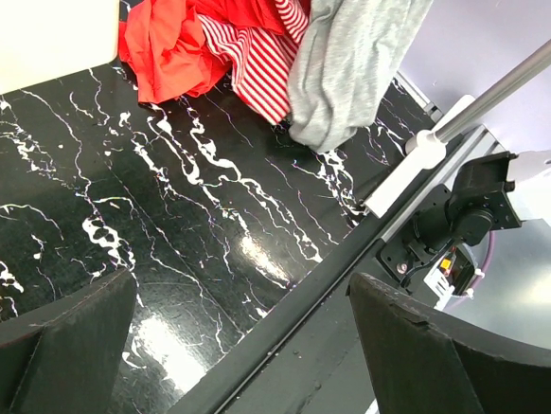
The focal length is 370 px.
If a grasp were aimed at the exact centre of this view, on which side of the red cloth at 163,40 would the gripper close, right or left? right
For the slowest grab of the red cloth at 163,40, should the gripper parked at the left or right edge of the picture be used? right
